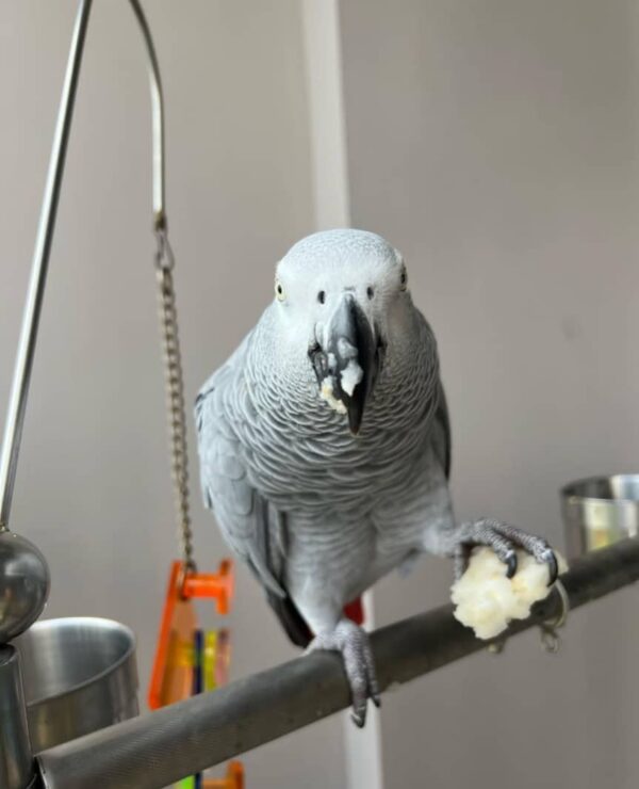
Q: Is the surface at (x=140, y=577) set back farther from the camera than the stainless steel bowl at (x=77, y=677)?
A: Yes.
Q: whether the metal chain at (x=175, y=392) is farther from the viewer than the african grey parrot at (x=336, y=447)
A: Yes.
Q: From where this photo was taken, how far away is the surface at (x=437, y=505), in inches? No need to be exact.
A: Approximately 22 in.
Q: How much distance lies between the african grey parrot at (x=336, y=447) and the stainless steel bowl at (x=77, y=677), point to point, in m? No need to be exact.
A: I'd say 0.19 m.
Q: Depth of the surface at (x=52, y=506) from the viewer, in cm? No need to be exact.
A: Maybe 72 cm.
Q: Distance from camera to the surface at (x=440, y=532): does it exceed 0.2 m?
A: Yes.
